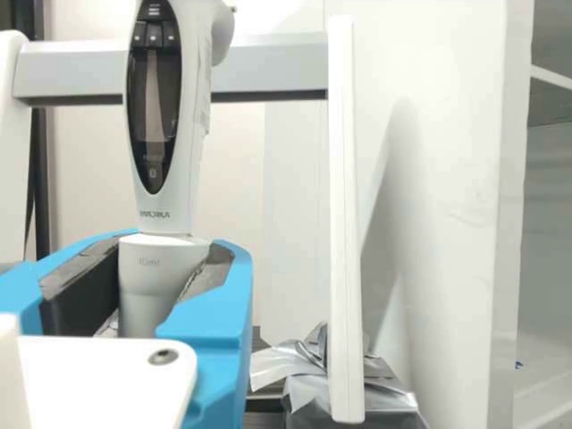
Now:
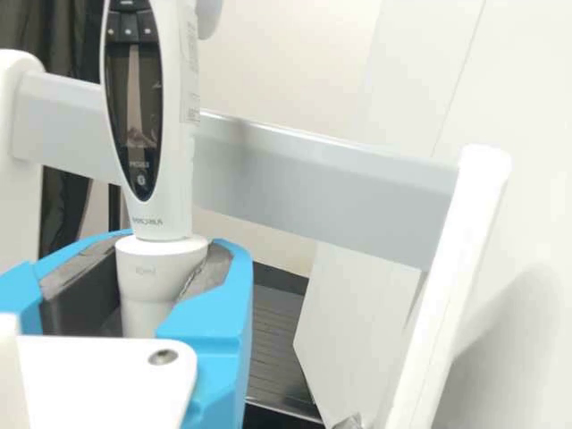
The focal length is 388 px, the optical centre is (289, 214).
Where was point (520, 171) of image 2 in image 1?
[371, 64]
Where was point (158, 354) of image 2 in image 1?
on the gripper
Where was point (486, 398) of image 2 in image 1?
[400, 211]
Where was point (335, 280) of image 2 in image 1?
[283, 244]
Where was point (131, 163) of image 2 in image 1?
moved
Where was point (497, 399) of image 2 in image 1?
[406, 204]
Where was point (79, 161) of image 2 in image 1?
[72, 86]
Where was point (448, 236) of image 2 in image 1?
[331, 64]
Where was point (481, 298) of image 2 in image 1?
[376, 153]
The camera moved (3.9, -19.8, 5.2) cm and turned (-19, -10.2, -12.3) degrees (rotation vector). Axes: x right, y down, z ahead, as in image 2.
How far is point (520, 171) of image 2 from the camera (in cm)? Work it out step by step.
Match in image 1: (371, 64)
Lens distortion: small
With the camera's turn undone = (371, 64) rotated by (19, 10.2, 12.3) degrees = (531, -93)
Disparity in y = -93 - 171 = -264 px
Pixels from centre = -93 - 214 = -307 px
Depth = (focal length * move down - pixels from centre * move ahead) / disparity = (388 * (-19.8) - (-307) * 5.2) / (-264) = (-7682.4 - (-1596.4)) / (-264) = -6086 / (-264) = 23.1 cm
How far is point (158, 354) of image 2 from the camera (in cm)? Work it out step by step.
Match in image 1: it moves with the camera, so can't triangulate
Depth: about 6.9 cm
